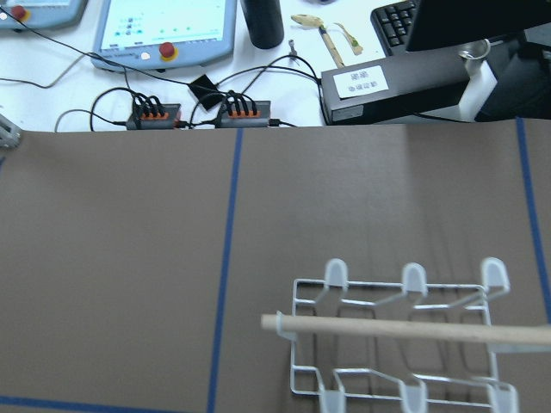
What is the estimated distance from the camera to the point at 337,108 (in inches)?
25.44

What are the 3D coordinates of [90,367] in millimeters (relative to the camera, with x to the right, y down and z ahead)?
(-241, 211, 516)

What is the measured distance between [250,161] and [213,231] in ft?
0.385

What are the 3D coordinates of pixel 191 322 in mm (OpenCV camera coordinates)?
(-111, 153, 519)

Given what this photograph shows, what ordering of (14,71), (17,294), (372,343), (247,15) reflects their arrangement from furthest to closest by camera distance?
(14,71), (247,15), (17,294), (372,343)

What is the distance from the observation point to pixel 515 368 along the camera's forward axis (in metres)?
0.449

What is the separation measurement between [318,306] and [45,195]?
1.485 feet

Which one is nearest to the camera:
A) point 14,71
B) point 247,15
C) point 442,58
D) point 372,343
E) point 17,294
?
point 372,343

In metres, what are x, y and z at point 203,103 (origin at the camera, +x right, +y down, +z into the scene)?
(-0.140, -0.195, 0.763)

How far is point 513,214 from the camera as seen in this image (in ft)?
1.681

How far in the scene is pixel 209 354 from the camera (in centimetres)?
50.1

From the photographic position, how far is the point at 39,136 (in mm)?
657

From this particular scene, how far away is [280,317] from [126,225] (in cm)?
33.8

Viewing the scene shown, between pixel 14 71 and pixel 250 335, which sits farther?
pixel 14 71

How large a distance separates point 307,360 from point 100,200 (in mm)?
383

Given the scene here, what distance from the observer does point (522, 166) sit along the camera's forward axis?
0.532 meters

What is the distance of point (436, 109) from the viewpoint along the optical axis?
69.3 cm

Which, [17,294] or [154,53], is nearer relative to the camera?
[17,294]

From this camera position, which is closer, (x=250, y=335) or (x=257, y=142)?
(x=250, y=335)

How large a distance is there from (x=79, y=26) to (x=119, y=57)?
18.6cm

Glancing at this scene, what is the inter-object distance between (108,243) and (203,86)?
0.360 m

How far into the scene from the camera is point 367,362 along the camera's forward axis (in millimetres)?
471

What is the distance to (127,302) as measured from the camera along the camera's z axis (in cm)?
54.0
